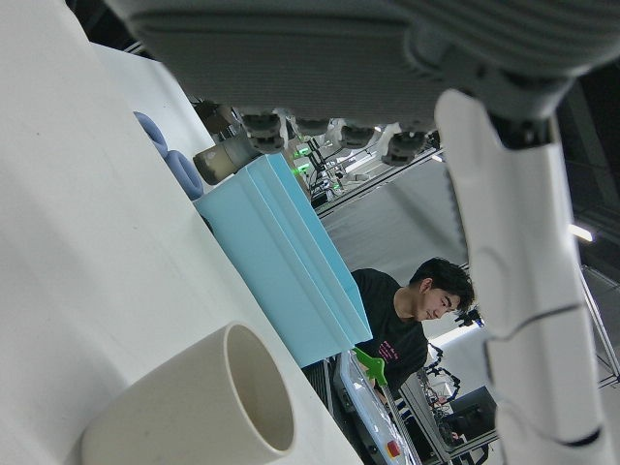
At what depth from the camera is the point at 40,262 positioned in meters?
0.30

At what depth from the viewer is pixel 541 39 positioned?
0.268ft

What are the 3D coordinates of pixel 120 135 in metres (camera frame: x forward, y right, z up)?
(0.515, -0.219, 0.110)

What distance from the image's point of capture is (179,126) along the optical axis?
103.2 cm

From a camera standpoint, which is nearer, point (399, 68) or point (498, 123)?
point (399, 68)

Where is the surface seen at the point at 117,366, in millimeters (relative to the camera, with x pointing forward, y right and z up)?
(316, -137, -96)

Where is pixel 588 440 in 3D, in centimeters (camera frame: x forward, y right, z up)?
(17.6, 10.9, -8.3)

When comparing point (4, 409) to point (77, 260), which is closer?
point (4, 409)

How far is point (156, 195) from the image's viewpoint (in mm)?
522

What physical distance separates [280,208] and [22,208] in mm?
361

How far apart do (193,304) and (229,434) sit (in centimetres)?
26.1

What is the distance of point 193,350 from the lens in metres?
0.26

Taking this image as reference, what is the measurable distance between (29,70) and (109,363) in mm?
282

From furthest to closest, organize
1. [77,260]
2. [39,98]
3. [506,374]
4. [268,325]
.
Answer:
[268,325] > [39,98] > [77,260] > [506,374]

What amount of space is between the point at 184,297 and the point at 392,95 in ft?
1.29

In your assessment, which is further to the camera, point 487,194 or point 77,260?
point 77,260

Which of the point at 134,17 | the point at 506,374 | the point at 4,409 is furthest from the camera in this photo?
the point at 4,409

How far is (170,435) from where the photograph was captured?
0.748 ft

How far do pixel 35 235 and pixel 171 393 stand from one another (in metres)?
0.16

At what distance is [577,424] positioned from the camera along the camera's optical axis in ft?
0.57

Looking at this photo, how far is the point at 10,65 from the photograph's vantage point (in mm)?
381

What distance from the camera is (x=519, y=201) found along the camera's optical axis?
14.8 centimetres

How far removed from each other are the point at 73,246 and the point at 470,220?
295 mm
